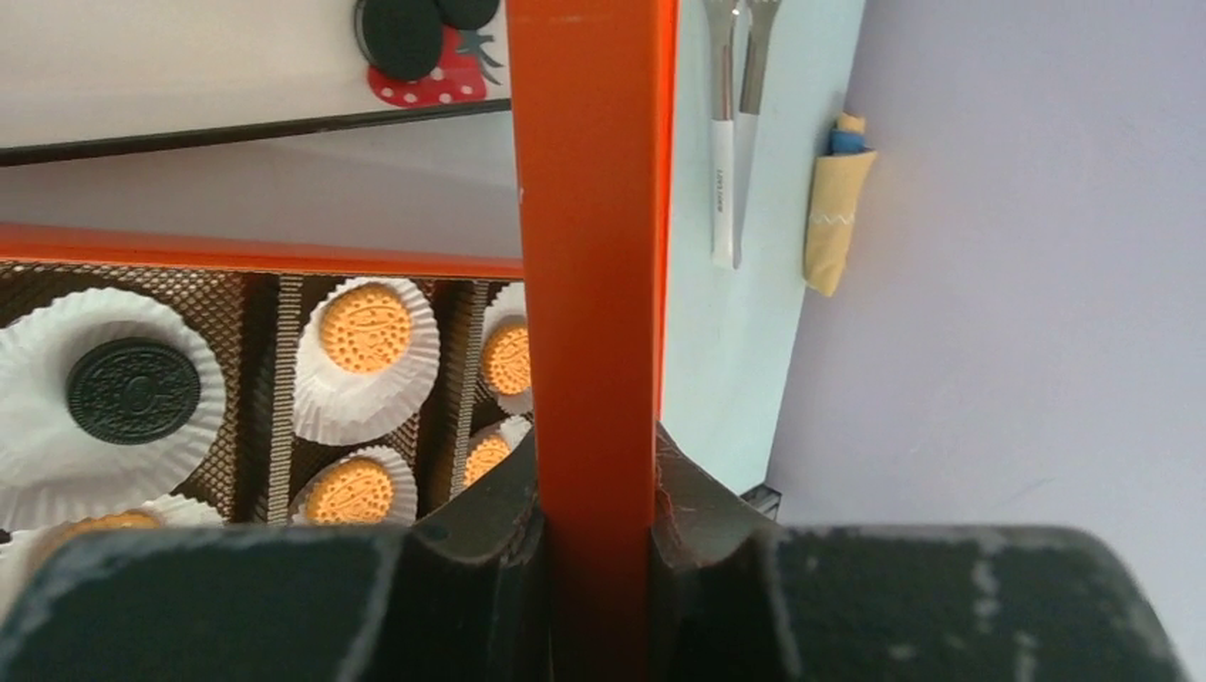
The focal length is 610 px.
What would you say the width of the golden round cookie @ (366, 318) is?
A: 1.9in
B: 3.4in
Answer: A
how far is it the white paper cup @ (73, 476) to the golden round cookie @ (366, 318)
A: 5.4in
B: 1.2in
C: 0.6in
D: 2.5in
Answer: A
